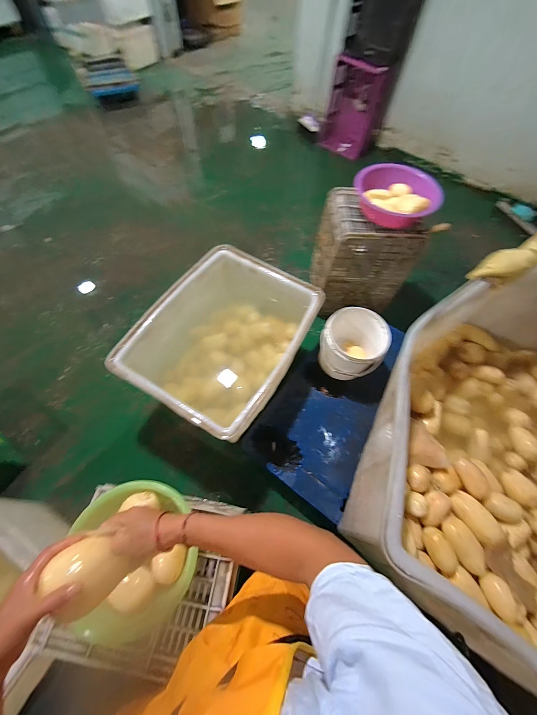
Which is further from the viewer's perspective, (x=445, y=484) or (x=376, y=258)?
(x=376, y=258)

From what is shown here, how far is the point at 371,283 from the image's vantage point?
59.34 inches

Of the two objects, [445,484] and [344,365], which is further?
[344,365]

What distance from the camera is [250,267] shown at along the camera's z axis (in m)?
1.355

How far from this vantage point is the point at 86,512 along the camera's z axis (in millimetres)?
602

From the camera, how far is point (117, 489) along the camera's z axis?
63.6 centimetres

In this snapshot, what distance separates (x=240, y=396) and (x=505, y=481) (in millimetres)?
1068

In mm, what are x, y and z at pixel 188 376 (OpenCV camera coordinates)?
(-410, 97, 1425)

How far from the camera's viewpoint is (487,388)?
1.172 metres

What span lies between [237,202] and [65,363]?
1.794m

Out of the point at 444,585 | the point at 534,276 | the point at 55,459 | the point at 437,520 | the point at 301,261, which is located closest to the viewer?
the point at 444,585

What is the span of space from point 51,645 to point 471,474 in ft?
3.880

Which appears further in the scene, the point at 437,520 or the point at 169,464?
the point at 169,464

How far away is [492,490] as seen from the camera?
0.914m

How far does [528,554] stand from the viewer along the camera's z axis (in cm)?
87.8

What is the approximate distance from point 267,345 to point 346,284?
0.583 m

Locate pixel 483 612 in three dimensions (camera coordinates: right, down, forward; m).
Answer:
(0.379, 0.450, 0.489)

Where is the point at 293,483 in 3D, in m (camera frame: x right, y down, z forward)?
(0.107, 0.540, 1.192)

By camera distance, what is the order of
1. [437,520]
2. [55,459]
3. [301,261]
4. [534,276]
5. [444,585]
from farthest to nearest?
[301,261]
[55,459]
[534,276]
[437,520]
[444,585]

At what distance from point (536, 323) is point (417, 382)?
0.550m

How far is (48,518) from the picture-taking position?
119.2cm

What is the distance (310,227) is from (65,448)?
2.275 meters

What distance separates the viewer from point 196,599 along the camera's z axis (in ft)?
2.084
